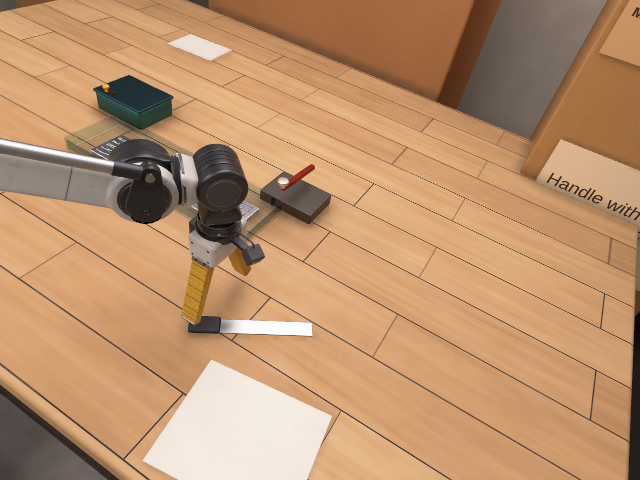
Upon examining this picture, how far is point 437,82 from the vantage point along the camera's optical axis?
1628 mm

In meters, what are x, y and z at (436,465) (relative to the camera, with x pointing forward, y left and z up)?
(0.703, -0.179, -0.346)

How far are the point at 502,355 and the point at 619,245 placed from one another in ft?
1.90

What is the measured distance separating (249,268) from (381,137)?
72.0 cm

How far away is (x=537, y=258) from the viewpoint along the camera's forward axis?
43.33 inches

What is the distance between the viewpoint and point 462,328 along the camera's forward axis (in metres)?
0.91

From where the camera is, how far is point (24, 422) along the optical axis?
52.75 inches

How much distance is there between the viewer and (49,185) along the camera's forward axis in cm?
53.1

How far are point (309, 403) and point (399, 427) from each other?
0.491 feet

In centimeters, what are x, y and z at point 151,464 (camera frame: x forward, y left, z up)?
(63.4, 23.3, -31.1)

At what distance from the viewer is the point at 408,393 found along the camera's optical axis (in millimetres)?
783

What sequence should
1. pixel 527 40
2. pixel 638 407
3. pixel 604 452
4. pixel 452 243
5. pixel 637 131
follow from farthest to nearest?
pixel 527 40 > pixel 638 407 > pixel 637 131 > pixel 452 243 > pixel 604 452

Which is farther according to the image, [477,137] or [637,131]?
[477,137]

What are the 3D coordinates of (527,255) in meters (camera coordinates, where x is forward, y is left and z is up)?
(1.102, -0.500, -0.037)

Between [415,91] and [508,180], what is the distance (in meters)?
0.55

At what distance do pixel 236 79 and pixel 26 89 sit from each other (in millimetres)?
593

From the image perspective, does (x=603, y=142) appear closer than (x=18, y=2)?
Yes

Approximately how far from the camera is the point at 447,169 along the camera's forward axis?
1.32 metres

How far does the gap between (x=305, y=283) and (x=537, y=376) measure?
47.1cm

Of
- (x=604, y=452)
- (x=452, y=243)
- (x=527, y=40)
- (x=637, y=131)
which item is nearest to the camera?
(x=604, y=452)

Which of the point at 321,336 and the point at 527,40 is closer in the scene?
the point at 321,336

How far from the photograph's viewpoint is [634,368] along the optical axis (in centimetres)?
150.4

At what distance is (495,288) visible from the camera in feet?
3.29
